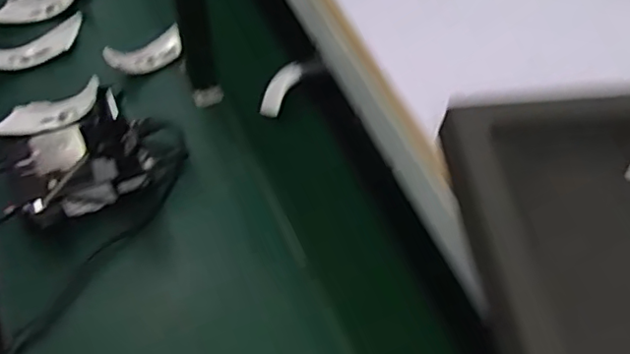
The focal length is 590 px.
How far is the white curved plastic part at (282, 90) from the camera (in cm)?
95.9
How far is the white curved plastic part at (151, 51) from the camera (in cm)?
98.4
